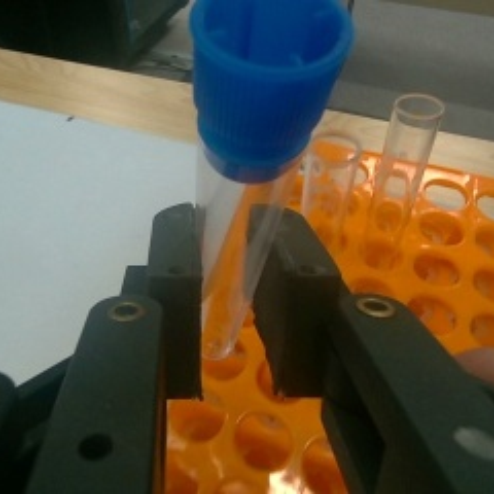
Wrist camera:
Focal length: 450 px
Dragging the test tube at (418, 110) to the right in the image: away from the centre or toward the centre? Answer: away from the centre
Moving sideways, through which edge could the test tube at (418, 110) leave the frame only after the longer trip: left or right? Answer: left
